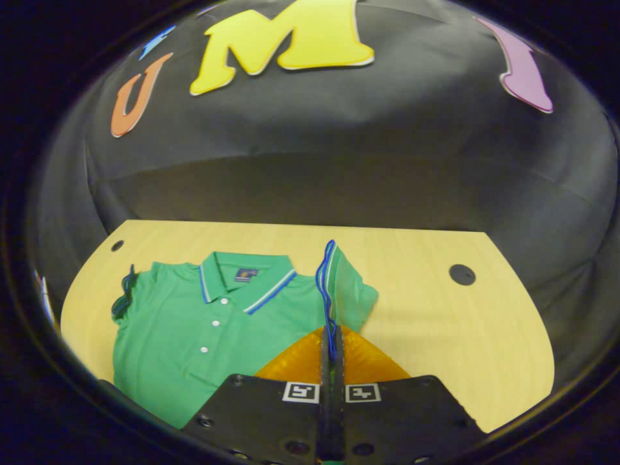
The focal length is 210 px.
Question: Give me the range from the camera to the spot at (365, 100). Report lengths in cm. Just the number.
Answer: 24.3

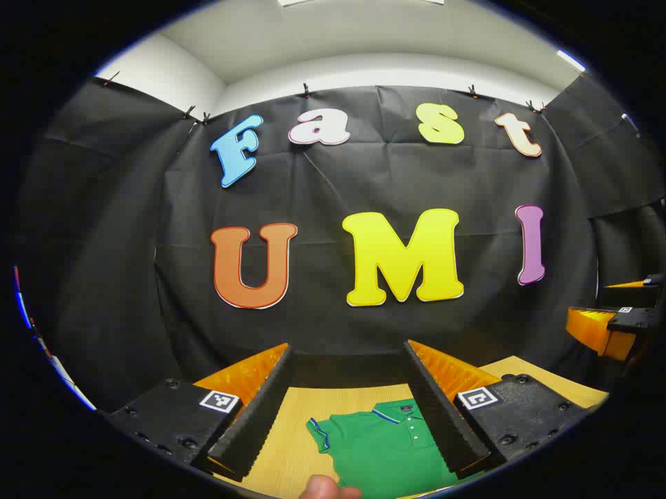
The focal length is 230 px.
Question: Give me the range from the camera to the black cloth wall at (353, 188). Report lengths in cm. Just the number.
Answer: 74.6

